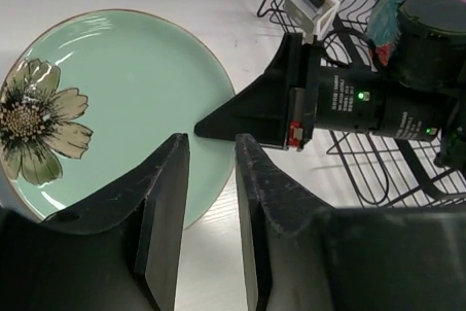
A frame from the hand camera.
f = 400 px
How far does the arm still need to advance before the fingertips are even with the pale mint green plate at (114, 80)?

0.154 metres.

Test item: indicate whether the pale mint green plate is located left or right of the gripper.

Left.

